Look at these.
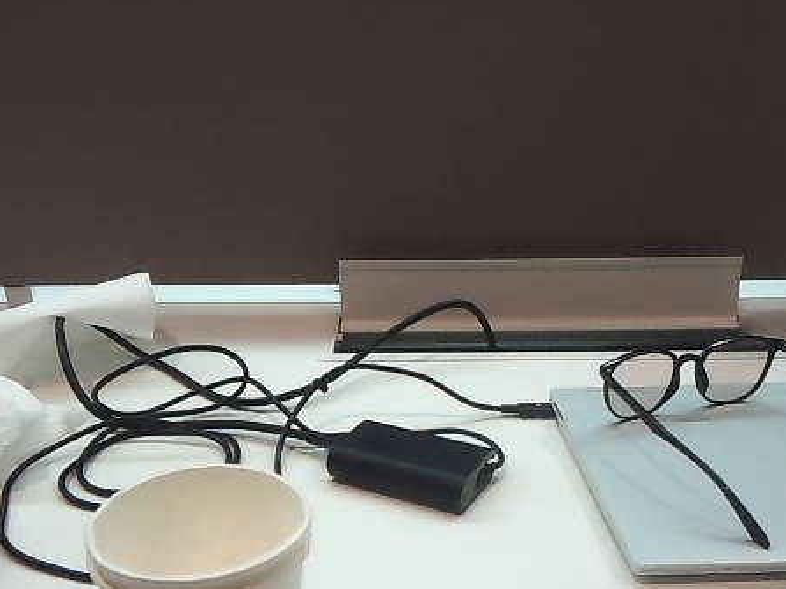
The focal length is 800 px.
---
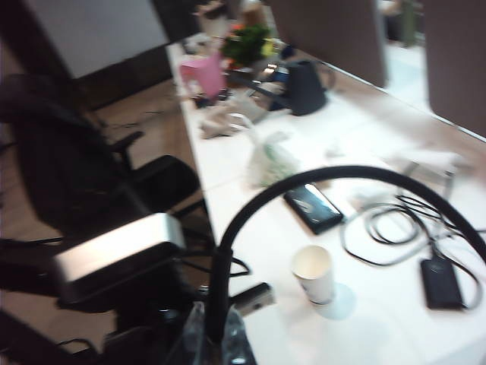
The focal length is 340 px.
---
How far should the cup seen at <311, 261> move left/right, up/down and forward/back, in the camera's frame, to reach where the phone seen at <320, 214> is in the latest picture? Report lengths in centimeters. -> right: 5.0 centimetres, up: 6.8 centimetres, forward: 16.7 centimetres
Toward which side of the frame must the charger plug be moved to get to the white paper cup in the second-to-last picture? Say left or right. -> left
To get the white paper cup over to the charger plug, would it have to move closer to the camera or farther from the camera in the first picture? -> farther
